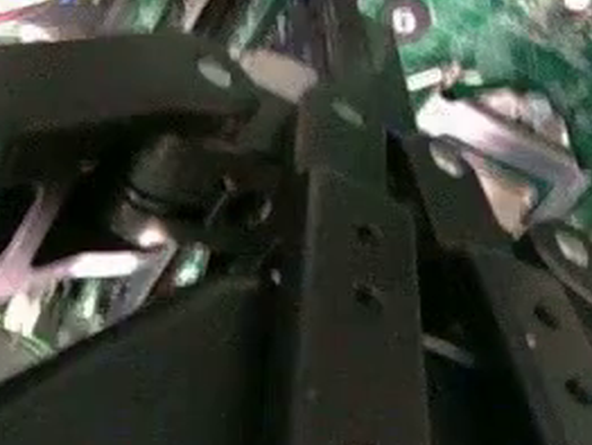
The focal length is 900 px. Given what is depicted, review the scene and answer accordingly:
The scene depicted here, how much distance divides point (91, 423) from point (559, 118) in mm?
167

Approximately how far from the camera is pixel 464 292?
103 millimetres

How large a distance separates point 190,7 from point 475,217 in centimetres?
8.4

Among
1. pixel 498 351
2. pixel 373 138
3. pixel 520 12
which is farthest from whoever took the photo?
pixel 520 12

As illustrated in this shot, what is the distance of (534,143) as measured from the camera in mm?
212

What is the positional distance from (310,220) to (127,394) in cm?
2.9

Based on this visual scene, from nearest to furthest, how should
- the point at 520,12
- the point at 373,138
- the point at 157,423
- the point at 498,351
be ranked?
the point at 157,423
the point at 498,351
the point at 373,138
the point at 520,12

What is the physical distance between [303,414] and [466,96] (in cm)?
15.0

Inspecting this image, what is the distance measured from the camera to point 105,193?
4.42 inches

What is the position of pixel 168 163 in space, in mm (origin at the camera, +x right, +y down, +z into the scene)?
(-16, -7, 111)

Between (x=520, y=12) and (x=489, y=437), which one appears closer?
(x=489, y=437)

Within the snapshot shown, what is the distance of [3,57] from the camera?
0.097 m

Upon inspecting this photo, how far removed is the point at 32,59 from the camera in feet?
0.326

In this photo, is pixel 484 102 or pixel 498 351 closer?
pixel 498 351

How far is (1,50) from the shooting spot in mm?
97

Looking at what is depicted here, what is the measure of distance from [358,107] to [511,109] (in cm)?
8.8

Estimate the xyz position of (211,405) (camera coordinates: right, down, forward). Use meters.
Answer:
(-0.007, 0.015, 0.077)

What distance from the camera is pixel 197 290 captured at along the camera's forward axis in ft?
0.289

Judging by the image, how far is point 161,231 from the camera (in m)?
0.112

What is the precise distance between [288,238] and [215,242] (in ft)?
0.068

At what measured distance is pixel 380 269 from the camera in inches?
3.63

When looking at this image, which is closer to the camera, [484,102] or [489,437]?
[489,437]

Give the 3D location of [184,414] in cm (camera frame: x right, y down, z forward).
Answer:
(-0.9, 1.5, 7.5)
